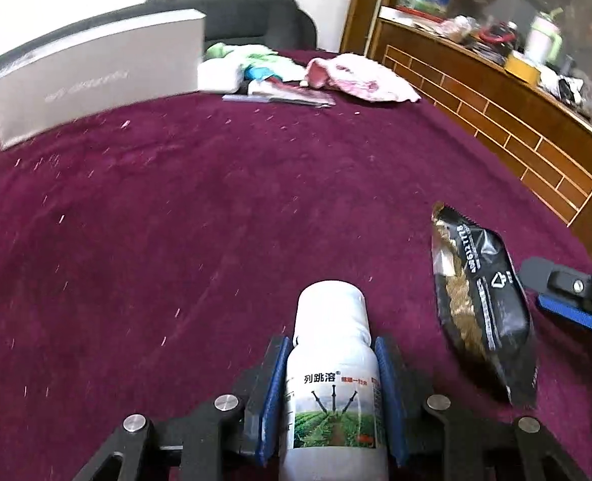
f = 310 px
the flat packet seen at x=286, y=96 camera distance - 34.5 centimetres
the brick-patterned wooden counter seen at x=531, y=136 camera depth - 63.8 centimetres
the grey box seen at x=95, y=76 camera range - 26.5 centimetres
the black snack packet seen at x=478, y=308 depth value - 13.2 centimetres
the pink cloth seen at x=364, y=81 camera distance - 35.7 centimetres
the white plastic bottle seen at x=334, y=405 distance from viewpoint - 8.0 centimetres
